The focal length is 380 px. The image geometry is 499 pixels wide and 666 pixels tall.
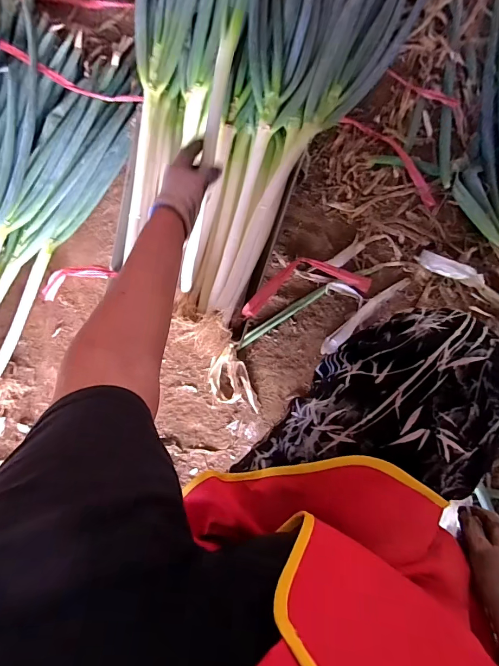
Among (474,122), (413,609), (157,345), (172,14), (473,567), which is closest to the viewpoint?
(413,609)

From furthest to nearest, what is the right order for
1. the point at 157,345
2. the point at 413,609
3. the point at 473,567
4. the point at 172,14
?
1. the point at 172,14
2. the point at 473,567
3. the point at 157,345
4. the point at 413,609

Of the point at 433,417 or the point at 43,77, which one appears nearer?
the point at 433,417

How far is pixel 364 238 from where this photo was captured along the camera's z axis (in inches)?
29.77

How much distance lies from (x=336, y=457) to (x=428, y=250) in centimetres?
57.6

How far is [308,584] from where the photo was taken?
0.271 metres

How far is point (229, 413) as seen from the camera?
2.519 ft

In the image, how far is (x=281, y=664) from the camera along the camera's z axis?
0.172 metres

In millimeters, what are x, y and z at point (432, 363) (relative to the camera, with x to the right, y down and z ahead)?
(135, 22, 278)

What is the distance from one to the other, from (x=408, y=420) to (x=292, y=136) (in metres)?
0.561

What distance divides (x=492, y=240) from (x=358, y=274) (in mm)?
251

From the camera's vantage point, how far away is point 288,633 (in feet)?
0.609

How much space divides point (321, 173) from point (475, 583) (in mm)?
716

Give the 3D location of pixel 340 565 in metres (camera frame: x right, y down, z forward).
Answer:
(0.069, 0.176, 0.287)

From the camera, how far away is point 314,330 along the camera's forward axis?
0.752m

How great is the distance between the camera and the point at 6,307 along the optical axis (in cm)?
81.4

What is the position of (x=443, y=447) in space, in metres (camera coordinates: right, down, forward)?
(0.144, 0.085, 0.281)

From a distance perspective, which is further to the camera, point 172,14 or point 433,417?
point 172,14

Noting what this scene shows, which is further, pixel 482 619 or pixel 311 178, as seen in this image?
pixel 311 178

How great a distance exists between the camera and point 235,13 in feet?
1.674

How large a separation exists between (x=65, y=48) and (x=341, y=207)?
0.658m

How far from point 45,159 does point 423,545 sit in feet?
2.957

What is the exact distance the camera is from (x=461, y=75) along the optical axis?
751 millimetres
